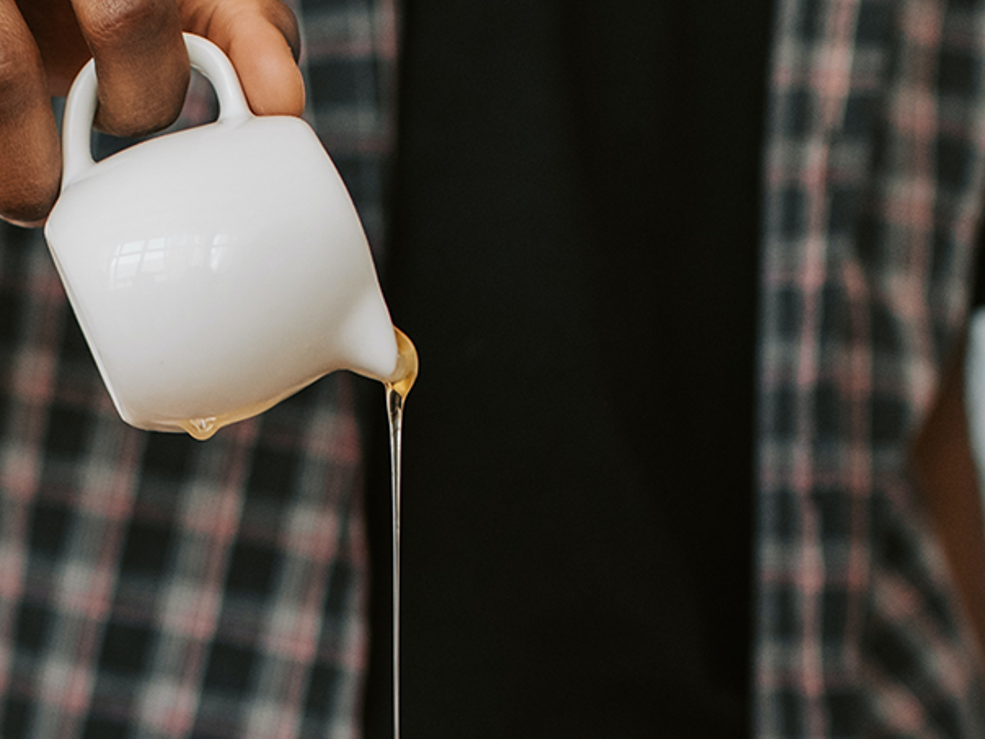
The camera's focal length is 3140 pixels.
the white ceramic pitcher width (real) ... 78 mm
